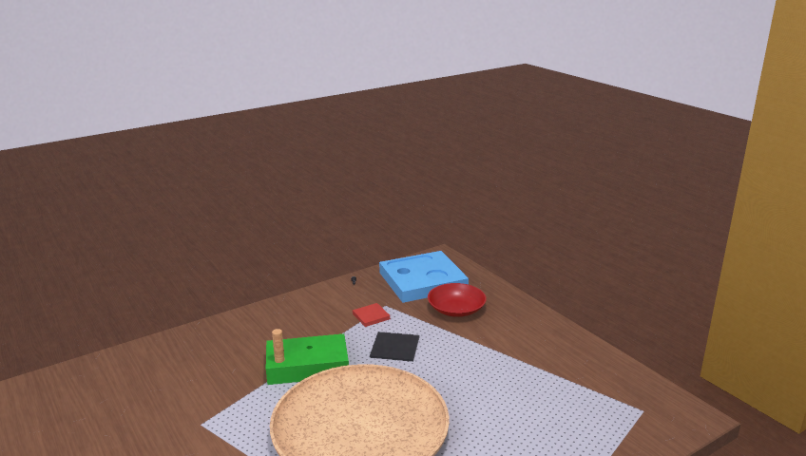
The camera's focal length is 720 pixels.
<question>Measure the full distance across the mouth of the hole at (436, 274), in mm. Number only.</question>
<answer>43</answer>
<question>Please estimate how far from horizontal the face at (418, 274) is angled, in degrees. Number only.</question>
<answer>0</answer>
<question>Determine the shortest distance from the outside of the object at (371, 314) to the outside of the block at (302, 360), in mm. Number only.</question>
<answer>78</answer>
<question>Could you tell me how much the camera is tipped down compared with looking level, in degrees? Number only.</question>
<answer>25</answer>
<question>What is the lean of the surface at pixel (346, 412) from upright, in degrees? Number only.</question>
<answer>90</answer>
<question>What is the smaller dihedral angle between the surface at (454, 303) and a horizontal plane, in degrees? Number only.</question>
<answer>1</answer>
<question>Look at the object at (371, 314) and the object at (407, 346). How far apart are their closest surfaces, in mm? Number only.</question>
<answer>31</answer>
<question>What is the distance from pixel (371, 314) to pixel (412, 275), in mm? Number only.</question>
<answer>145</answer>
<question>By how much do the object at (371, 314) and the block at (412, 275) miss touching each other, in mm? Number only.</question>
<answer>50</answer>
